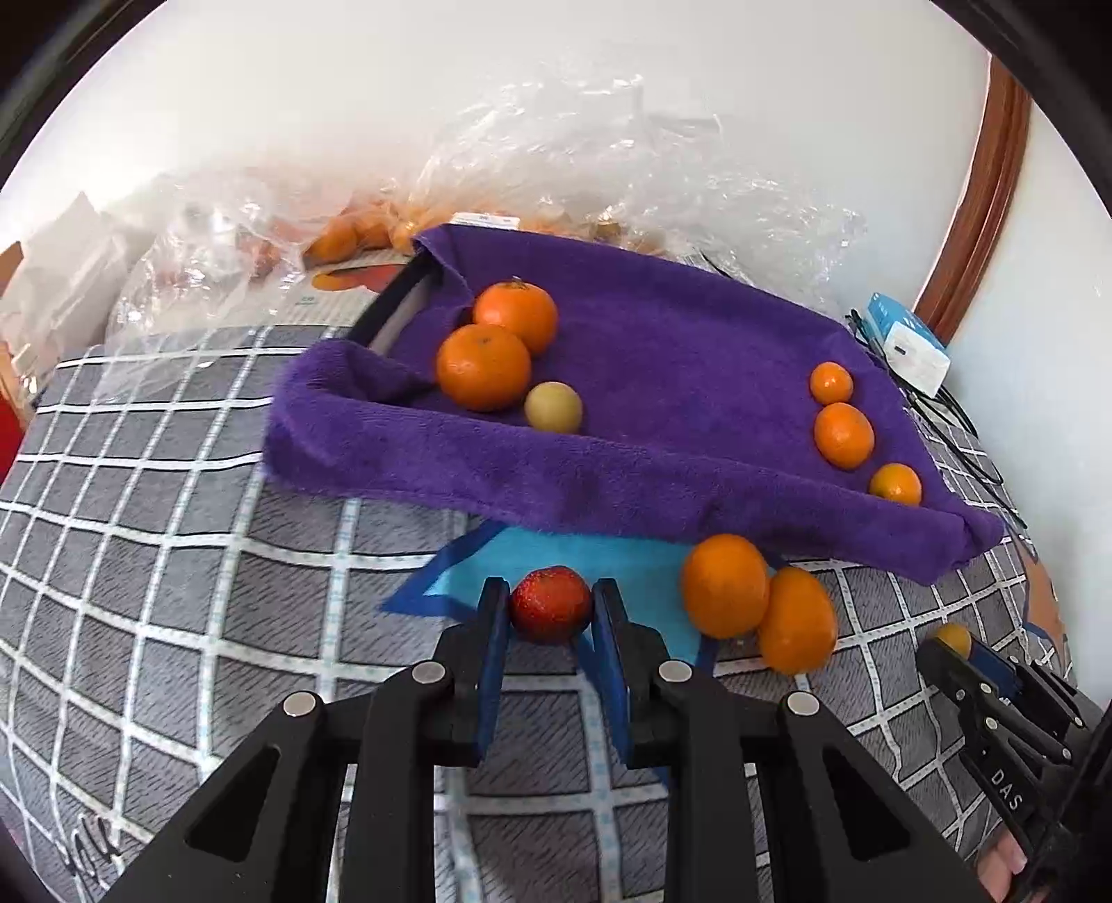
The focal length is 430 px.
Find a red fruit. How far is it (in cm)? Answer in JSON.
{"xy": [550, 603], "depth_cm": 10.5}
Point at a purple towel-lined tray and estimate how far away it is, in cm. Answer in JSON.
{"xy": [689, 368], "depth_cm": 23.6}
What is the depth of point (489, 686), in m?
0.079
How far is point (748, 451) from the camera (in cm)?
19.8
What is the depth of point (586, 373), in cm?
21.5
